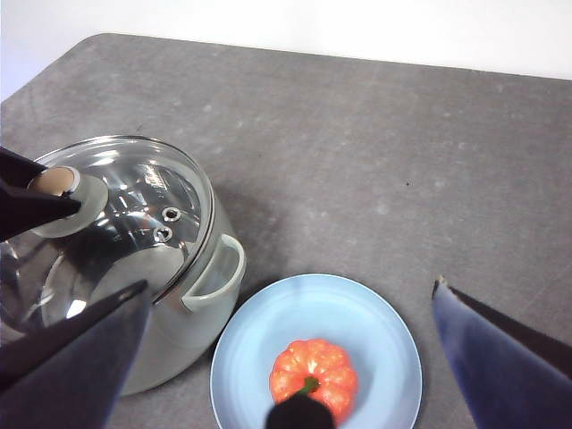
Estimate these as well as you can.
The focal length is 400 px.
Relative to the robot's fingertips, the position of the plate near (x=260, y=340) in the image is lower.
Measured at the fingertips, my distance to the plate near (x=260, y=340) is 315 millimeters.
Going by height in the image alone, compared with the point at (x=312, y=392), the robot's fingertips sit higher.
